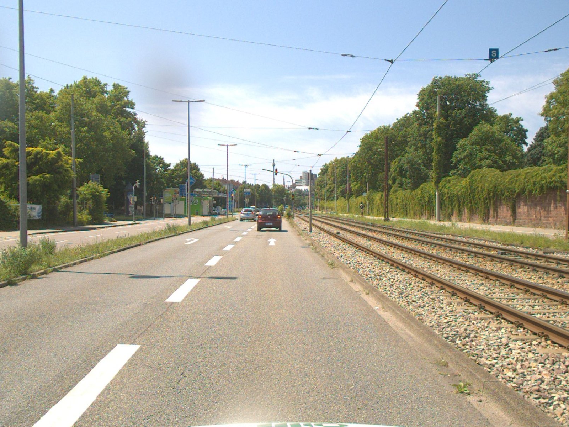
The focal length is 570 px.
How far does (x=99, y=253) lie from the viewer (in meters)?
17.2

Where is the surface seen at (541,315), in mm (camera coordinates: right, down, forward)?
(3459, 1312, 7833)

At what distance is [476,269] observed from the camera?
13239mm

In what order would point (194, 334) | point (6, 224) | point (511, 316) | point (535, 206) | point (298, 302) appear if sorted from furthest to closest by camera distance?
1. point (6, 224)
2. point (535, 206)
3. point (298, 302)
4. point (511, 316)
5. point (194, 334)

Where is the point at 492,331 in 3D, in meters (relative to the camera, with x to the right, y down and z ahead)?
(2.45, 1.33, 6.84)

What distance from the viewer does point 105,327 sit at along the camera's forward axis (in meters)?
7.04

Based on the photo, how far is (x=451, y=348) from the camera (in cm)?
600

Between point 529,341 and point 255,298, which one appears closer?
point 529,341

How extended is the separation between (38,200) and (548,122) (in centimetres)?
3710

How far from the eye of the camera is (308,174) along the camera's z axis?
1379 inches

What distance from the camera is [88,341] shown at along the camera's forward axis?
6.42m

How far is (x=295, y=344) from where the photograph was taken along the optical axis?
6233 millimetres

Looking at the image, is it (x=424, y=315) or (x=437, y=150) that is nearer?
(x=424, y=315)

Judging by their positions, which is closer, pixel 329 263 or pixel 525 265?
pixel 525 265

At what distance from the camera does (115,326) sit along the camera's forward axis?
7111 millimetres

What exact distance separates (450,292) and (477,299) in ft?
2.80

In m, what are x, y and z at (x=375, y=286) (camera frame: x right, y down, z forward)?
(1.62, 1.23, 10.26)

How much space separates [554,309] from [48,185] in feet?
141

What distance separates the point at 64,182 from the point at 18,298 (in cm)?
4066

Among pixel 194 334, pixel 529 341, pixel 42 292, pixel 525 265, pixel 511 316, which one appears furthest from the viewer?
pixel 525 265

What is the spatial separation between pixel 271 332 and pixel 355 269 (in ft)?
20.8

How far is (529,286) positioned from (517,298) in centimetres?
136

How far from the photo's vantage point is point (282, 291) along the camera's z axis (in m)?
10.0
